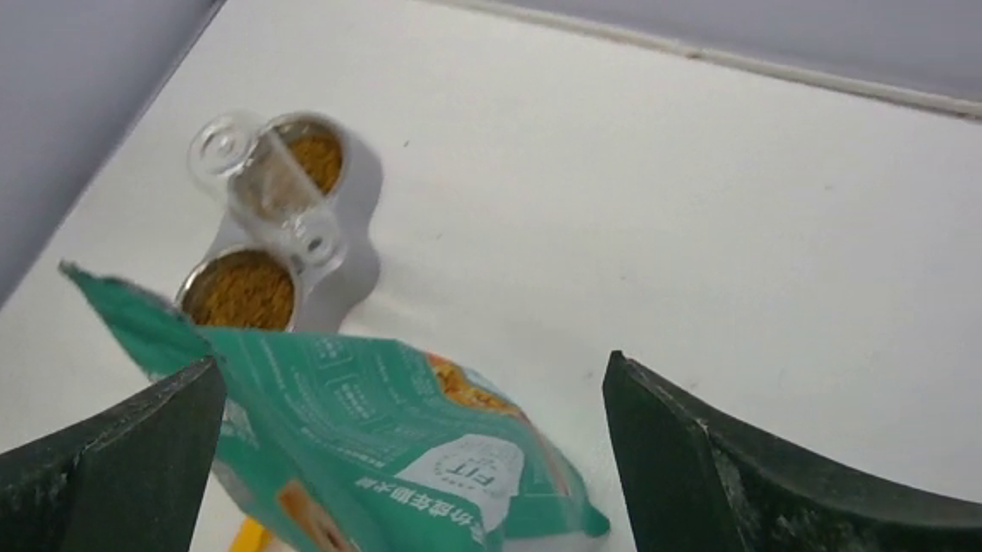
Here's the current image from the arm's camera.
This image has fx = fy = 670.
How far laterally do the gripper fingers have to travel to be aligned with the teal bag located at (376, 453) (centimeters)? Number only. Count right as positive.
-2

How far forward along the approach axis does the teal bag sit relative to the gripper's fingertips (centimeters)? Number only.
6

